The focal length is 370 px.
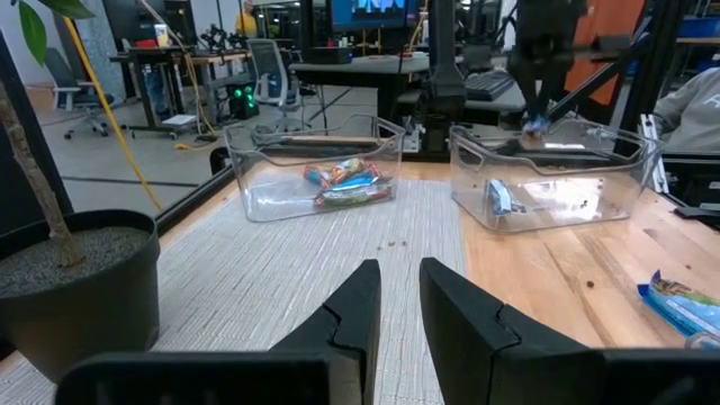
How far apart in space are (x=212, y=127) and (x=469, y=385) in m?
4.128

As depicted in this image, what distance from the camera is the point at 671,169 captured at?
0.663 m

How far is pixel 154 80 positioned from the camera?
3781mm

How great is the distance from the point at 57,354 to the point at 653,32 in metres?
0.861

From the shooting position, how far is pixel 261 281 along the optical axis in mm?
383

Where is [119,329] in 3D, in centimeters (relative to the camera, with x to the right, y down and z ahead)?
(-18.1, 9.2, 26.9)

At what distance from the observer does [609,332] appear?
0.315 m

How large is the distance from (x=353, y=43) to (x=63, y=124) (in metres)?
4.372

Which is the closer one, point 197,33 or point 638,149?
point 638,149

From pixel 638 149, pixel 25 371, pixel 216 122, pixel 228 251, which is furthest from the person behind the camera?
pixel 216 122

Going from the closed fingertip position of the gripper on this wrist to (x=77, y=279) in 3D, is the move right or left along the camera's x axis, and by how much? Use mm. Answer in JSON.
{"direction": "left", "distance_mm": 192}

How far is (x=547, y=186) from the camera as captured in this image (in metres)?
0.449

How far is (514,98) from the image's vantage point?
1062mm

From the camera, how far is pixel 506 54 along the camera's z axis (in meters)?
0.450

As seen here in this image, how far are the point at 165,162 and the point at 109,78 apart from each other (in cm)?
156.8

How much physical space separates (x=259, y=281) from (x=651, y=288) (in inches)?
15.17

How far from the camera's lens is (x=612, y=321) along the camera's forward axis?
1.076ft

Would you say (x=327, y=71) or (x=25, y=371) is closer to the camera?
(x=25, y=371)

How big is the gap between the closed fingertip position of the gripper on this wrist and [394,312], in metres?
0.244

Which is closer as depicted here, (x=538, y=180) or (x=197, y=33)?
(x=538, y=180)

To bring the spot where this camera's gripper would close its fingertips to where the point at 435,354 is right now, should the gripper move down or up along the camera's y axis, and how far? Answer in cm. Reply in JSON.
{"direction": "down", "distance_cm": 1.8}

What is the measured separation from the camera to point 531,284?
0.379m

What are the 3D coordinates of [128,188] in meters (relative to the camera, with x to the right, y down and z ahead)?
(-1.724, -0.130, 2.662)

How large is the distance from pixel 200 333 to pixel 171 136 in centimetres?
415.4

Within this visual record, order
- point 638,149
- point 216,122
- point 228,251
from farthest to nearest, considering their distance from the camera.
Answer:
1. point 216,122
2. point 638,149
3. point 228,251

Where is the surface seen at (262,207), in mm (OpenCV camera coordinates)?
(-140, 2, 508)

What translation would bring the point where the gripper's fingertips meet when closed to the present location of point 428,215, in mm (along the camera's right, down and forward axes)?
(83, -6, 411)
